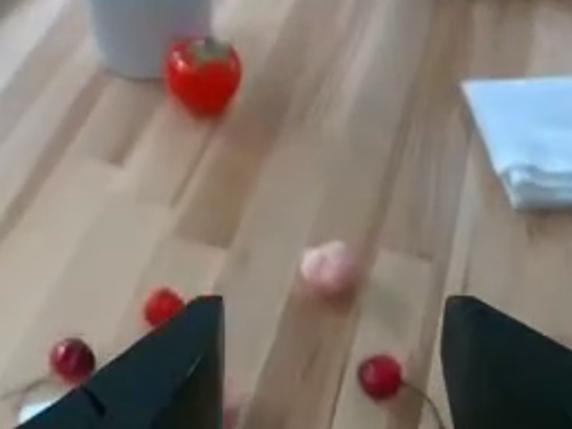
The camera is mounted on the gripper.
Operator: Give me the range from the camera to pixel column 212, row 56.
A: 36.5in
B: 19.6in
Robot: B: 19.6in
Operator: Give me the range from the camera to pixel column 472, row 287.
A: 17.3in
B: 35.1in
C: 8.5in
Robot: A: 17.3in
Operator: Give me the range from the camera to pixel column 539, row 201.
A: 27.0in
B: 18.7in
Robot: B: 18.7in
